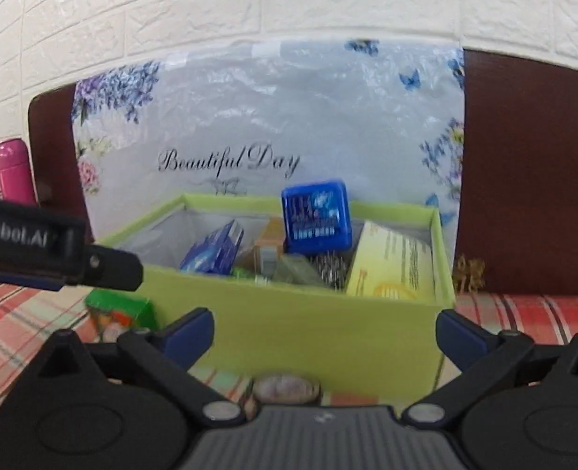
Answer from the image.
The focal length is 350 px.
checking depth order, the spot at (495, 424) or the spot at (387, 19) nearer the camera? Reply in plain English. The spot at (495, 424) is nearer the lens.
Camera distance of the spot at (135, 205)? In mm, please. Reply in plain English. The depth is 421 mm.
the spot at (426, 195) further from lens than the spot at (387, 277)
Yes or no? yes
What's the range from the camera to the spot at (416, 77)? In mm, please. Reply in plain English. 274 mm or so.
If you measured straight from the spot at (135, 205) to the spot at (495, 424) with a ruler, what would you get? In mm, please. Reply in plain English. Approximately 447 mm.
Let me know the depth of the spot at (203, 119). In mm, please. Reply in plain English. Approximately 349 mm.
